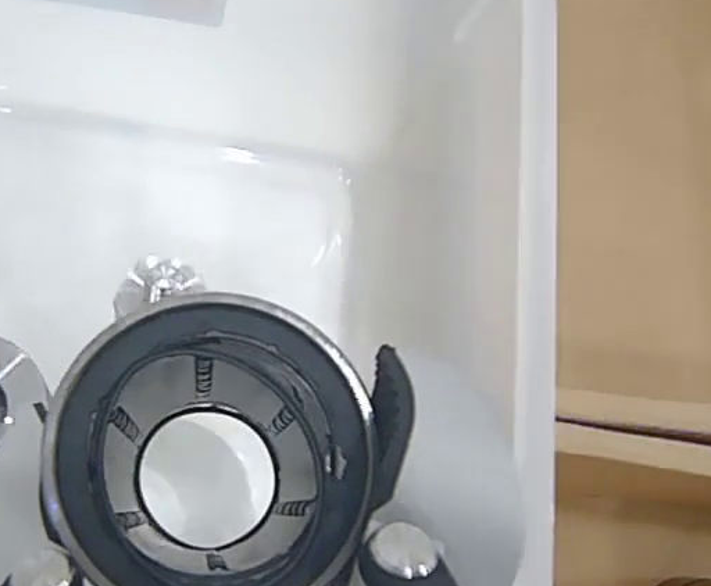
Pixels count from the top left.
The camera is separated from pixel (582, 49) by 30.9 centimeters.
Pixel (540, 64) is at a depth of 16.5 centimeters.
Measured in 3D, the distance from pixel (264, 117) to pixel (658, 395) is 17.5 centimeters.
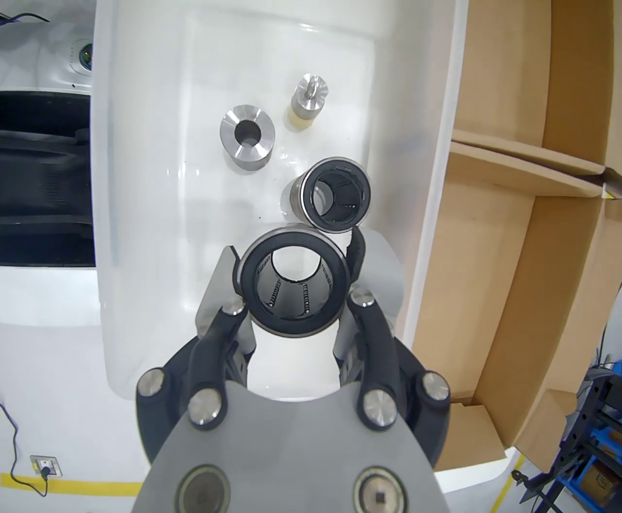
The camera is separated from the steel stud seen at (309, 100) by 16.4 centimeters.
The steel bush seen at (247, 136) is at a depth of 16.4 centimeters.
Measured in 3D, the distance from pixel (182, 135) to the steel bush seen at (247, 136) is 7.7 centimeters.
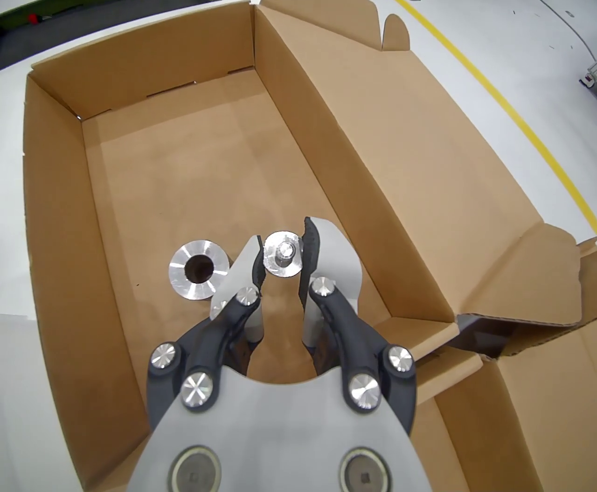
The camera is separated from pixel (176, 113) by 23.5 centimeters.
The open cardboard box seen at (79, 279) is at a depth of 15.3 centimeters.
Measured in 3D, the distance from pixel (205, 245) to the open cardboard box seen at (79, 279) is 9.9 centimeters.
